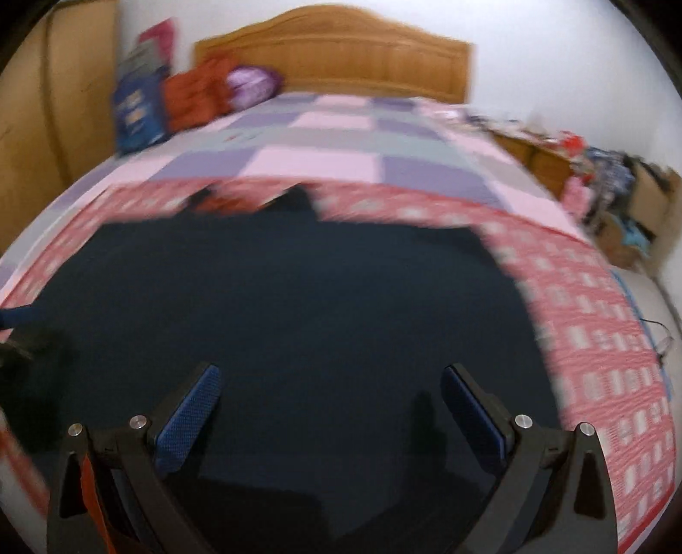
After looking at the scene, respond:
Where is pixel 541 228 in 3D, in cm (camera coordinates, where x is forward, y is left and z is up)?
(48.3, -47.5, 11.9)

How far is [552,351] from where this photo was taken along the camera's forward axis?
0.806 feet

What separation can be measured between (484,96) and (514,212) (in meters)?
1.540

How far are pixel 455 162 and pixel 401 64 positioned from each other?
1254 millimetres

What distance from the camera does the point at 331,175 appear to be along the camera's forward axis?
1.792 ft

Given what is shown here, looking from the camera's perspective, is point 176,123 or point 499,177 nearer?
point 499,177

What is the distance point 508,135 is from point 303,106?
4.292 feet

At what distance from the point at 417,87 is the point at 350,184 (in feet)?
5.036

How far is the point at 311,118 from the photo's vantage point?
978mm

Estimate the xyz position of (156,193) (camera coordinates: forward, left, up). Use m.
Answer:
(0.494, 0.442, 0.206)

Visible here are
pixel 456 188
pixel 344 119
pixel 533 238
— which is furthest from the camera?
pixel 344 119

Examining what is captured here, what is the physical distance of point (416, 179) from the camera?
0.564m

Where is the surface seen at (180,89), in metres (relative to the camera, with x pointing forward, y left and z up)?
(0.883, 0.801, 0.957)

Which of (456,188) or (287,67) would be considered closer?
(456,188)

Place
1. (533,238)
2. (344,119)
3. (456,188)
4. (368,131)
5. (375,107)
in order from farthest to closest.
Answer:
(375,107) > (344,119) > (368,131) > (456,188) > (533,238)

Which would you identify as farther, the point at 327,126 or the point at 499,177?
the point at 327,126

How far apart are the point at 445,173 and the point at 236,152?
593 mm

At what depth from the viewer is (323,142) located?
28.49 inches

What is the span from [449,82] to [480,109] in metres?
0.296

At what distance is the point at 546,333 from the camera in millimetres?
266

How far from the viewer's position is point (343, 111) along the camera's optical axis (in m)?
1.121

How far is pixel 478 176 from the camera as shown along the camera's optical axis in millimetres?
646

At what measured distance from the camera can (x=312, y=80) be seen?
57.30 inches
